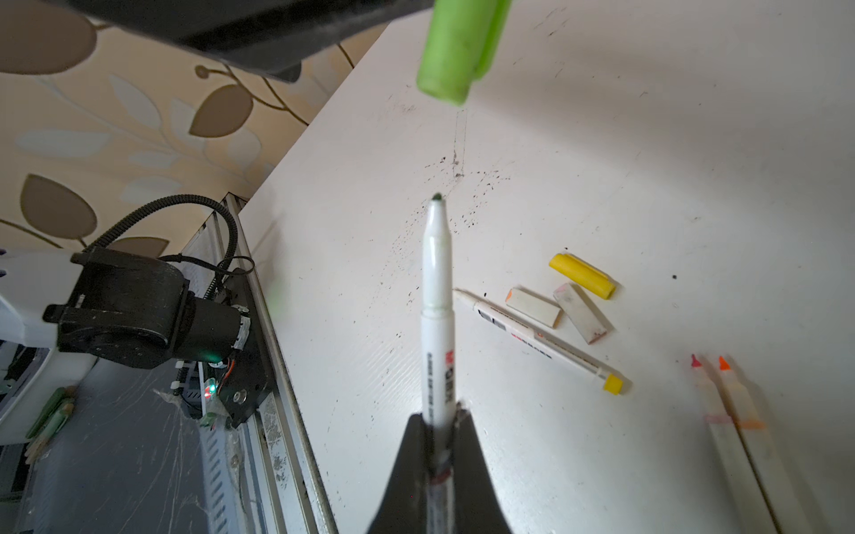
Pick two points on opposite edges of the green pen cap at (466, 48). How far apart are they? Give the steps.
True span ≈ 1.4 cm
Opposite edges: (427, 38), (494, 55)
Span in the image = √((494 − 427)² + (55 − 38)²) = 69 px
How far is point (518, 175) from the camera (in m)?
0.26
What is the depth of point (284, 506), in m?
0.25
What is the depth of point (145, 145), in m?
0.47
